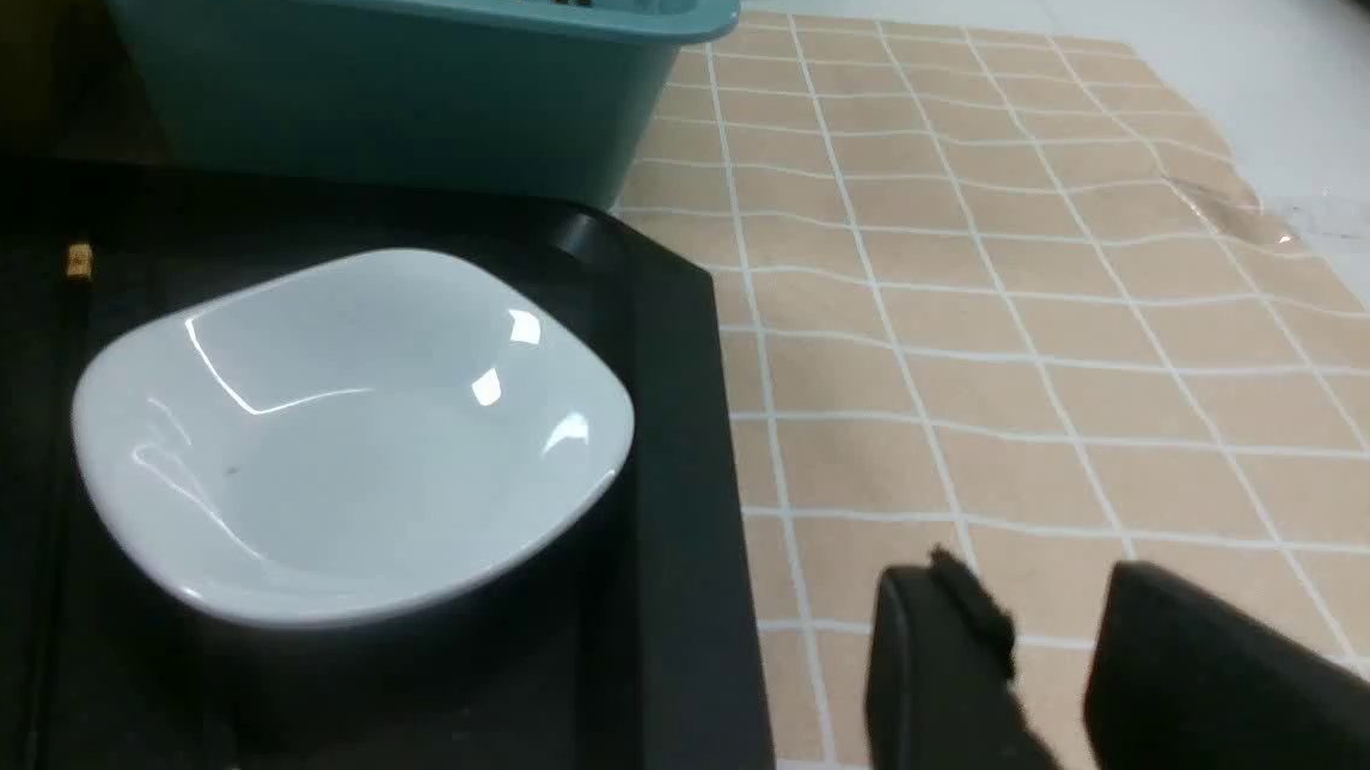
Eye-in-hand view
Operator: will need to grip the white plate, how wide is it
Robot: 12.5 cm
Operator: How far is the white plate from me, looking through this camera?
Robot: 29.6 cm
